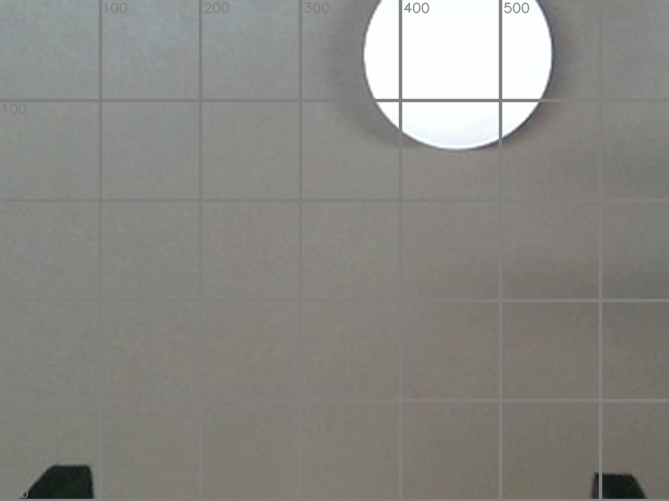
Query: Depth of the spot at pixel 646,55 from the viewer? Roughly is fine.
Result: Depth: 0.56 m.
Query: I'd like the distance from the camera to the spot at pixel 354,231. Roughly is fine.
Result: It's 0.61 m away.
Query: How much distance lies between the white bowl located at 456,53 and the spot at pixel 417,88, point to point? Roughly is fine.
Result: Looks like 0.04 m.
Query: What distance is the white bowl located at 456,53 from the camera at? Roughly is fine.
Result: That's 0.55 m.
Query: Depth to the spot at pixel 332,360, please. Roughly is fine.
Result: About 0.63 m from the camera.
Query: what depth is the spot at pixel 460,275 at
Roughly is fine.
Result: It's roughly 0.61 m from the lens.
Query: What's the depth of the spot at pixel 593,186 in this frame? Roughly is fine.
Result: 0.58 m or so.
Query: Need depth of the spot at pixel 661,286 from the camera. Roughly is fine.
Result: Depth: 0.59 m.
